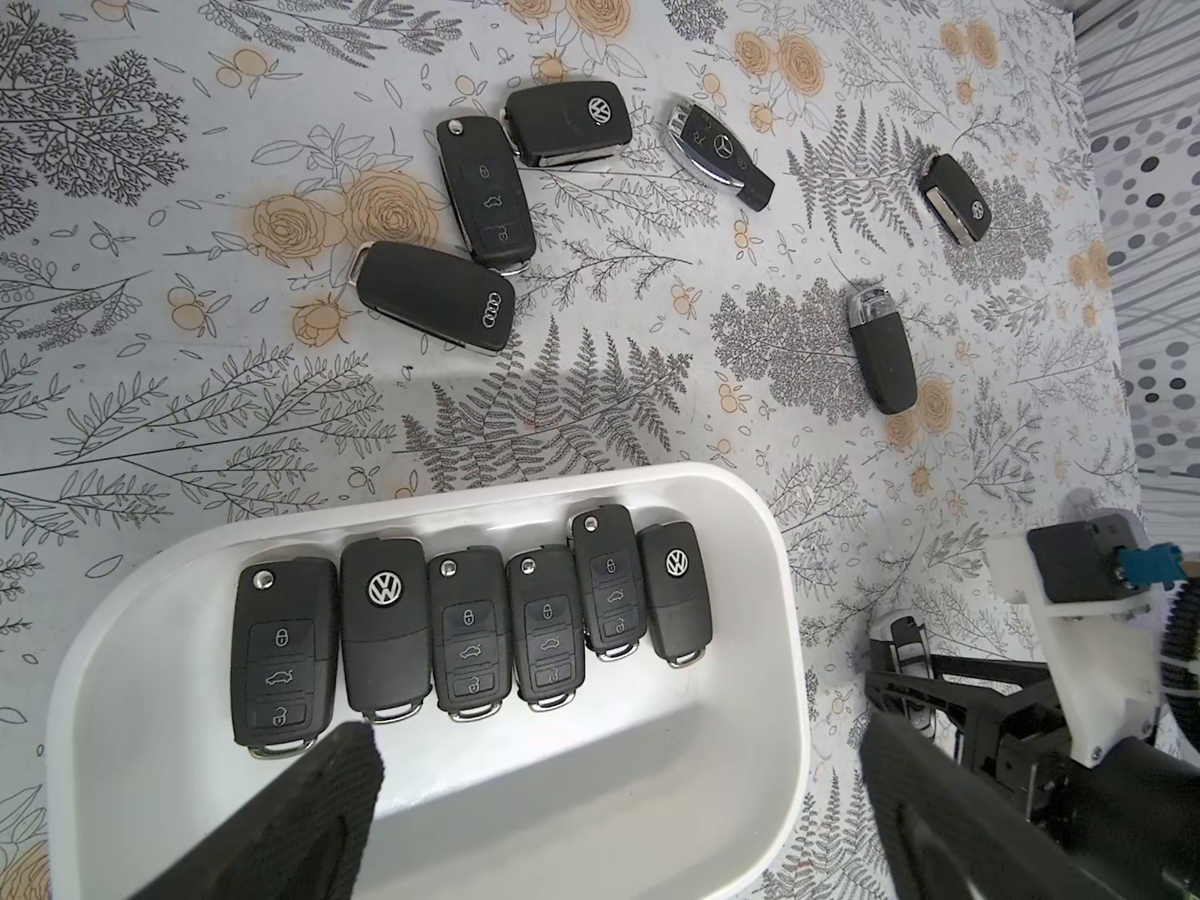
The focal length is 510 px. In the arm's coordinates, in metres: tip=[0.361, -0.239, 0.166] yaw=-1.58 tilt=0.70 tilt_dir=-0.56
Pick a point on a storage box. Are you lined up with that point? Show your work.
Storage box: pixel (770, 623)
Going straight down, the gripper lands at: (485, 612)
Offset right in the picture ≈ 0.124 m
Offset up in the picture ≈ -0.008 m
Picture right, in the arm's axes = (cos(yaw), sin(yaw)) = (cos(-1.58), sin(-1.58)) = (-0.009, -1.000)
Picture up, in the arm's axes = (-sin(yaw), cos(yaw)) = (1.000, -0.009)
Move = offset right · picture right + offset up · picture up = 0.124 · (-0.009, -1.000) + (-0.008) · (1.000, -0.009) = (-0.009, -0.124) m
New position = tip + move = (0.361, -0.239) + (-0.009, -0.124) = (0.352, -0.363) m
Length of the move = √((-0.009)² + (-0.124)²) = 0.124 m
Lined up (within 0.02 m)? 0.124 ≥ 0.02, so no
